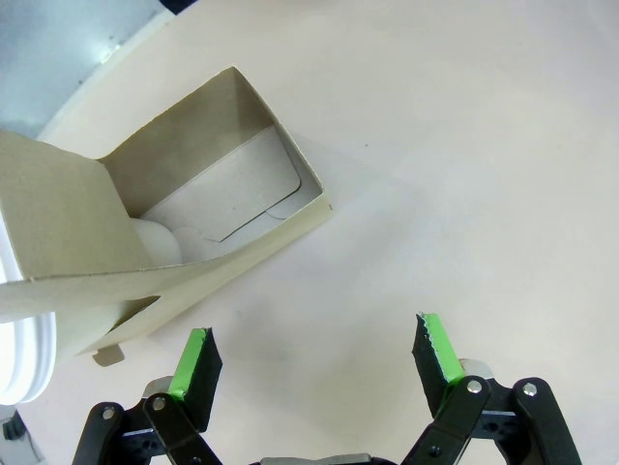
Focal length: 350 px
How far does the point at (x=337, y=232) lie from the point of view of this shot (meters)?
0.243

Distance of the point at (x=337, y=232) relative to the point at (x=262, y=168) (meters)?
0.072

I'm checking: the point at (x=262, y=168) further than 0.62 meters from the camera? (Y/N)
N

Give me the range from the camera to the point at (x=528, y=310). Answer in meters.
0.222

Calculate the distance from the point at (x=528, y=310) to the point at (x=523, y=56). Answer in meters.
0.214

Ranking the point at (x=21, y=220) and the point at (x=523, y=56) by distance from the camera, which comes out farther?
point at (x=523, y=56)

